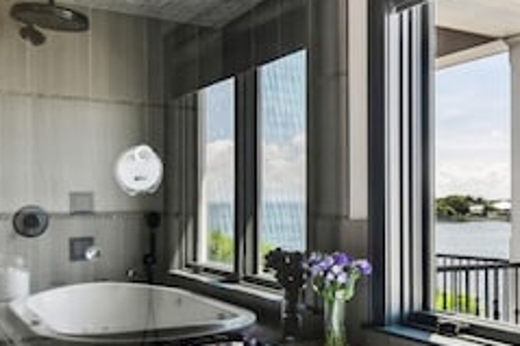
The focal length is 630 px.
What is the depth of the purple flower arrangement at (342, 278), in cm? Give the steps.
Edge pixels: (305, 275), (370, 275)
Actual size ≈ 26.7 cm
Size in pixels = 370 - 305 = 65 px
Distance from the camera = focal length · actual size / size in pixels = 630 · 26.7 / 65 = 258.8 cm
